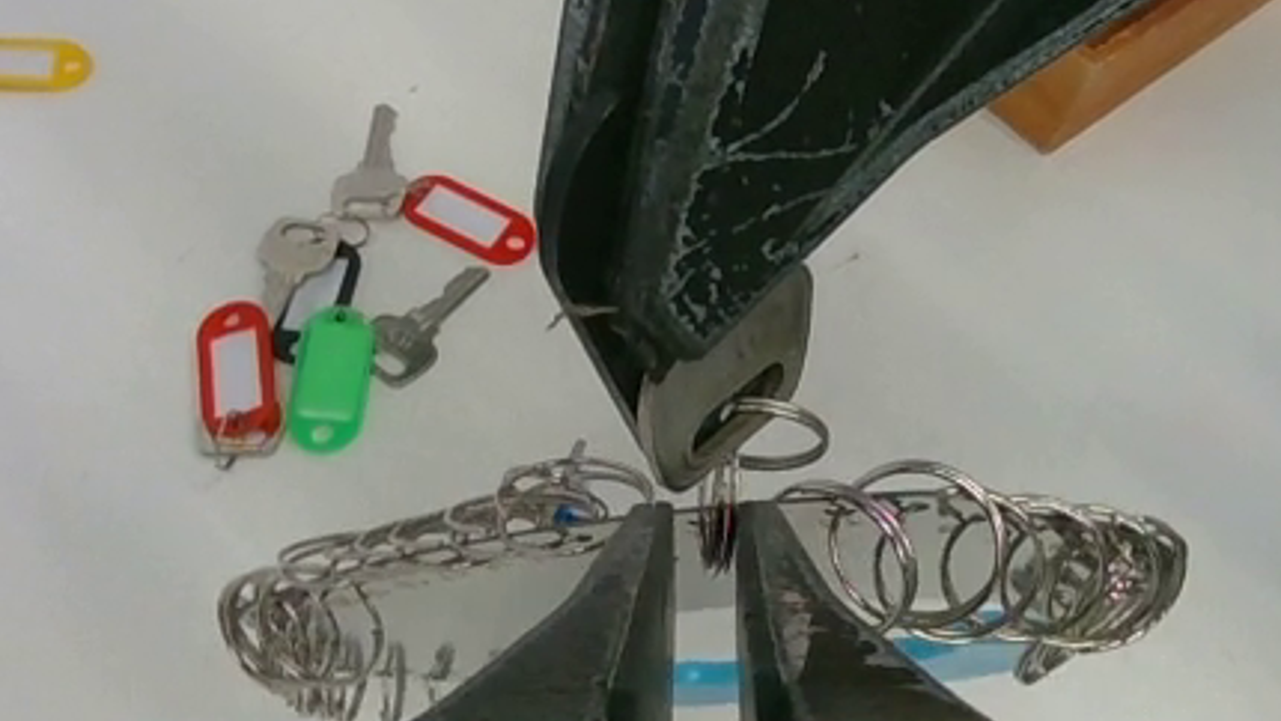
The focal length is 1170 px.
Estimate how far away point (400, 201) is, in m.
0.393
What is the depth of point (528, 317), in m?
0.381
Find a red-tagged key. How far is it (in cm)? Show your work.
Location: (242, 415)
Endpoints: (201, 380), (276, 376)
Span in the image = √((276 - 201)² + (380 - 376)²) = 75 px
Actual span ≈ 2.2 cm
Distance = focal length · actual span / span in the image = 1170 · 2.2 / 75 = 34.3 cm
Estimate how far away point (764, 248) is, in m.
0.097
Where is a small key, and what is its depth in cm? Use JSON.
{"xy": [409, 350], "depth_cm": 36.5}
